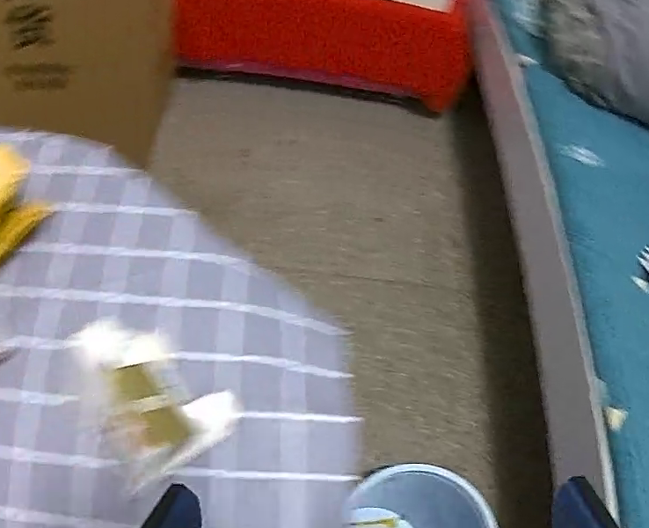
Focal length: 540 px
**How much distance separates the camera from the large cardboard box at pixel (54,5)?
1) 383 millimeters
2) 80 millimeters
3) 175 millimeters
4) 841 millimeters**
4

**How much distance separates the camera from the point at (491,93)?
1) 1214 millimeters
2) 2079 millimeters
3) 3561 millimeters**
1

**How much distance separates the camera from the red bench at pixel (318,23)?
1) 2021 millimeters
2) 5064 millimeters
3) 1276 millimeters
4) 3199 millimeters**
3

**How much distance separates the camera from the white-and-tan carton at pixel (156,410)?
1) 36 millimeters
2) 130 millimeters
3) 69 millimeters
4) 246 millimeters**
4

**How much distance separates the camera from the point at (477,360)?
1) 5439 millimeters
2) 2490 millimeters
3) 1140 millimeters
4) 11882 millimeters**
3

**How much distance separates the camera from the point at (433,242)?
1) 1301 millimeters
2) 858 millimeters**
1

